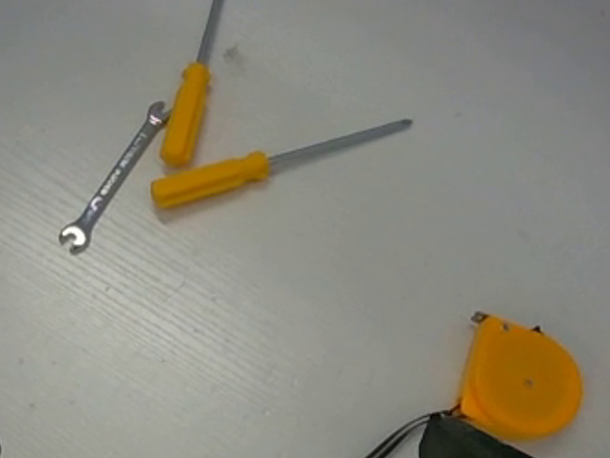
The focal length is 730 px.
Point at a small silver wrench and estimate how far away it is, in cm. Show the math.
Pixel: (76, 236)
Edge pixels: (68, 247), (167, 109)
Size in pixels = √((167 − 68)² + (247 − 109)²) = 170 px
Actual size ≈ 10.3 cm
Distance from the camera = focal length × actual size / size in pixels = 730 × 10.3 / 170 = 44.2 cm
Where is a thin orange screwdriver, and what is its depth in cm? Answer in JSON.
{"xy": [186, 186], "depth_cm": 39.8}
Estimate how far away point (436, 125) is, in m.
0.432
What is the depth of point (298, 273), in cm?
39.9
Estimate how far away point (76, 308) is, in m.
0.391
